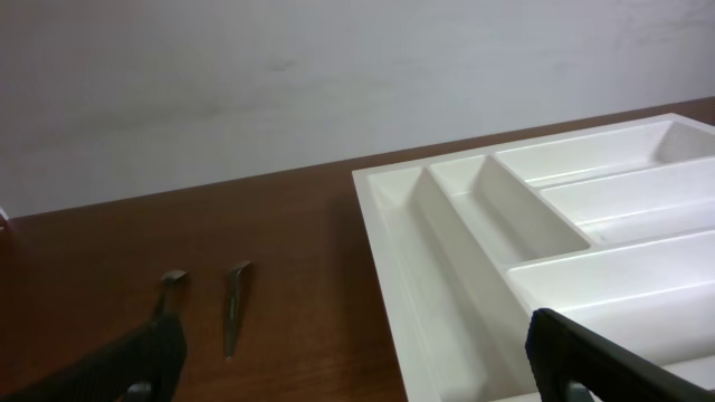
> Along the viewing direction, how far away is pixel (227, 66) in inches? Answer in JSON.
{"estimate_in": 20.6}
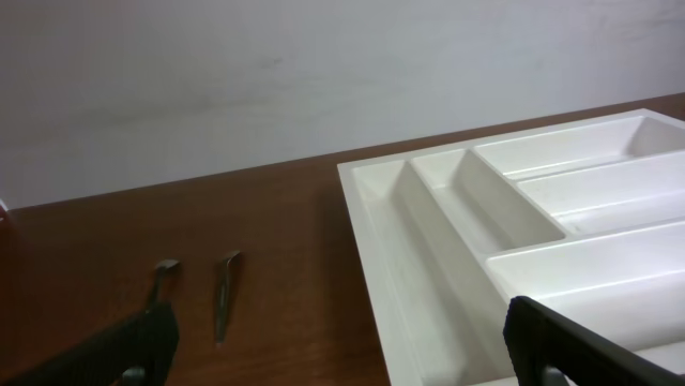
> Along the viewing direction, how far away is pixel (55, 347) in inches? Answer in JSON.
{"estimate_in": 12.5}
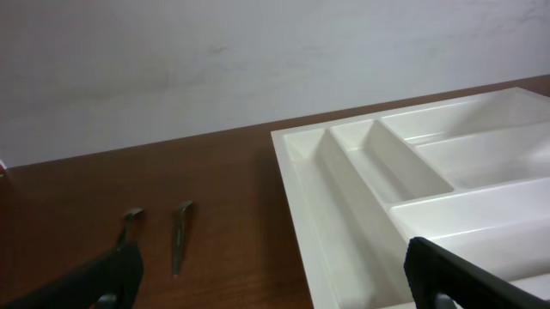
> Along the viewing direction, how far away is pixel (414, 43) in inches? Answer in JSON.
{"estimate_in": 22.7}
